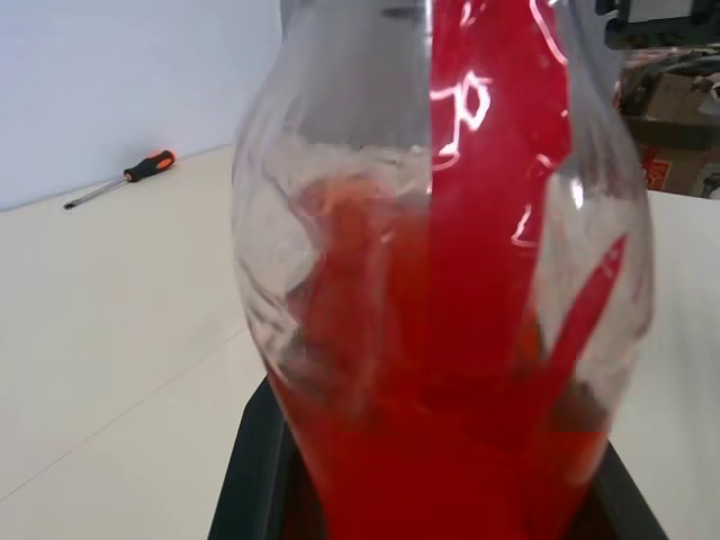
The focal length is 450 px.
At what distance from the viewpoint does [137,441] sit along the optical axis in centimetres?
25.1

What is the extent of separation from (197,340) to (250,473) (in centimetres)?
28.4

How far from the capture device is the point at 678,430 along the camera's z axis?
0.801 ft

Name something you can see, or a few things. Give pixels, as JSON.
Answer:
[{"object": "drink", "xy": [449, 428]}]

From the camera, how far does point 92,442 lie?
25.1 centimetres

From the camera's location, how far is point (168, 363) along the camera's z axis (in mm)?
305

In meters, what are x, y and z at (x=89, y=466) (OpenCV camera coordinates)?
(-0.146, 0.105, 0.239)

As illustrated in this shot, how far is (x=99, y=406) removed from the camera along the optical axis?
0.899ft

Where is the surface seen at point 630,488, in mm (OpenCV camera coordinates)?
(41, 33, 67)

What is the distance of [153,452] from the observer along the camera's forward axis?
0.244 m

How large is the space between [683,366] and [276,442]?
0.318 metres

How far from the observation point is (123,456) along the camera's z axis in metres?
0.243

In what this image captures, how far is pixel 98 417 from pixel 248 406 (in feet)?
0.824

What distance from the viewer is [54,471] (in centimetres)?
23.7
